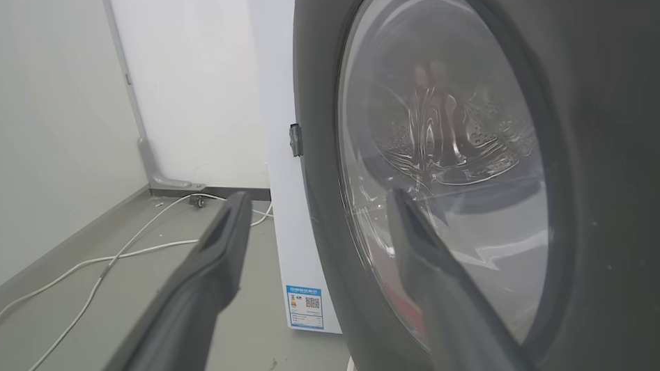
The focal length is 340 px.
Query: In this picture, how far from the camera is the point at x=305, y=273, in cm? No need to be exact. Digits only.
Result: 64
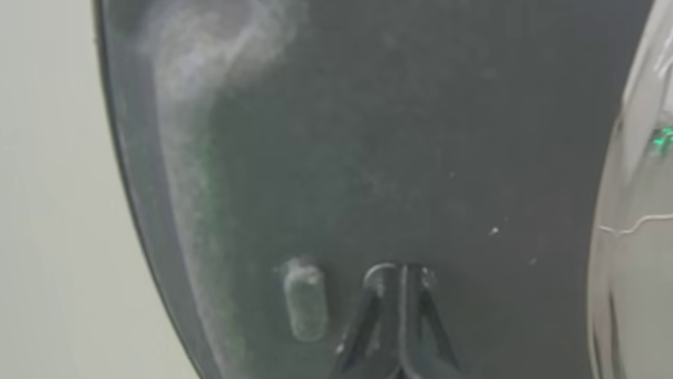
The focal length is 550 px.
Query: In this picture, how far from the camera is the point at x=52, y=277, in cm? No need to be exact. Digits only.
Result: 57
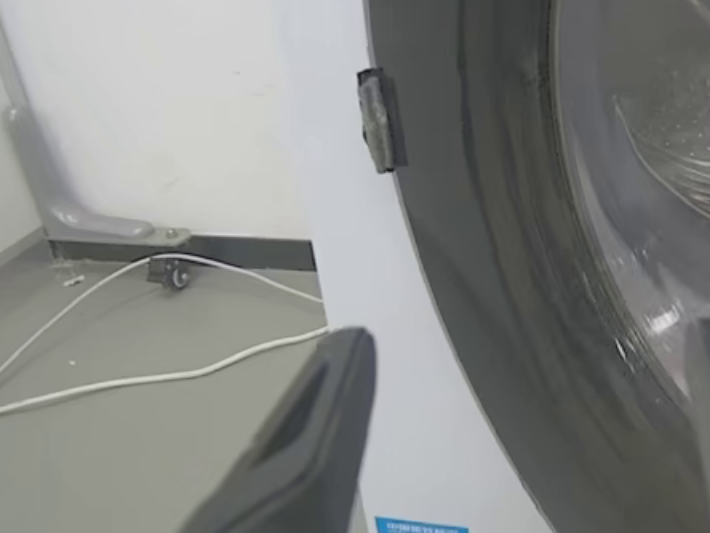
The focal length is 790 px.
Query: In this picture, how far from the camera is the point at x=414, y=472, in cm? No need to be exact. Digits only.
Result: 53
